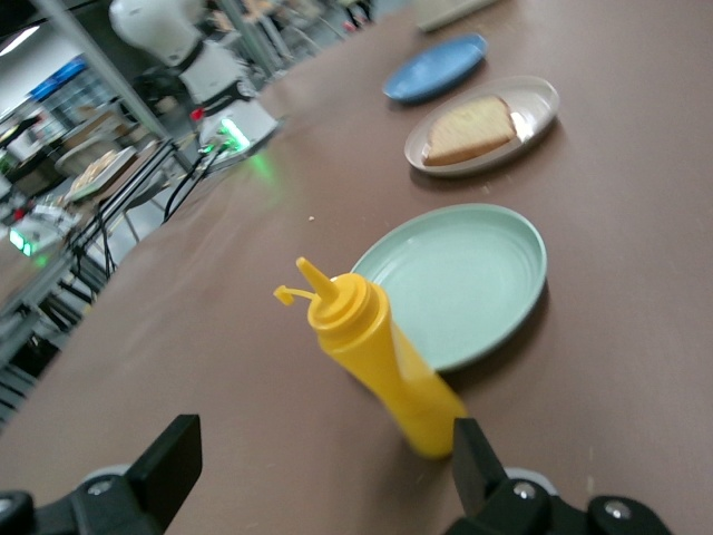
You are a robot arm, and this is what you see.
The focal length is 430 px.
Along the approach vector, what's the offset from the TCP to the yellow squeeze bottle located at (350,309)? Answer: roughly 0.055 metres
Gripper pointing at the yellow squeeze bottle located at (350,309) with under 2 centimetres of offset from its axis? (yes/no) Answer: no
